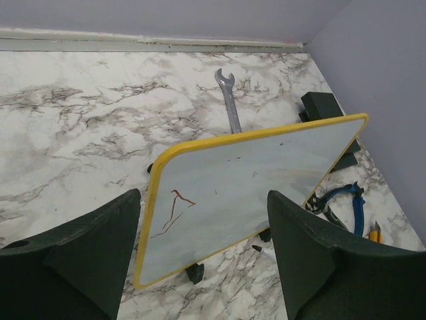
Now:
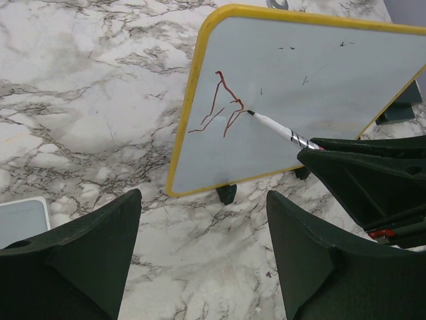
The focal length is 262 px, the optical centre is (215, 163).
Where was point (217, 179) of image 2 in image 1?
[184, 260]
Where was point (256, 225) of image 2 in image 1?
[228, 297]
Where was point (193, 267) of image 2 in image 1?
out of view
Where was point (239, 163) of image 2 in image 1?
[204, 244]
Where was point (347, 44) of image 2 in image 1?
[286, 142]
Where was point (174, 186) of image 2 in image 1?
[141, 279]
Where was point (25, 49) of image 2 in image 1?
out of view
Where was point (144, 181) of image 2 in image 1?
hidden
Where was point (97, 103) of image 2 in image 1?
[56, 200]
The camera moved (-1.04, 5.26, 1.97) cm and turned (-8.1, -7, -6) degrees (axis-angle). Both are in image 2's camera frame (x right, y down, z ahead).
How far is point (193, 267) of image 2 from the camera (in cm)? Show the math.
Match in image 1: out of view, so can't triangulate
Depth by eye ≈ 31.5 cm
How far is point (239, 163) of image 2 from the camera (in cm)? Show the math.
Match in image 1: (204, 244)
Lens distortion: small
Corrected for the turn = (204, 244) rotated by (8.1, 7, 6) degrees = (230, 205)
Disparity in y = 205 − 163 = 42 px
Pixels from centre = 205 − 163 = 42 px
Depth = (focal length × move down − pixels from centre × move ahead) / disparity = (262 × 5.26 − 42 × 1.97) / 42 = (1378.12 − 82.74) / 42 = 1295.38 / 42 = 30.8 cm
